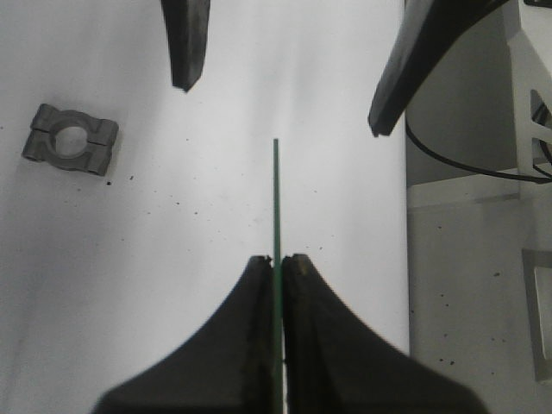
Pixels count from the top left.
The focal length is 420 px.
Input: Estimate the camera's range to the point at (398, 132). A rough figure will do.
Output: 330 millimetres
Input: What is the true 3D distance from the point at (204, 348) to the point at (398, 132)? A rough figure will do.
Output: 287 millimetres
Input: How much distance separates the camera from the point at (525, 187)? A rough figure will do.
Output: 556 millimetres
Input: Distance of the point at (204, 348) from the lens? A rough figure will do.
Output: 74 millimetres
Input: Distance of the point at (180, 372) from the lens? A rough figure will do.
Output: 64 millimetres
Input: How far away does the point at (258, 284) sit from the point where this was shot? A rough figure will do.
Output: 107 millimetres
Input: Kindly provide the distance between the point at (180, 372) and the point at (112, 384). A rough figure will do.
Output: 228 millimetres
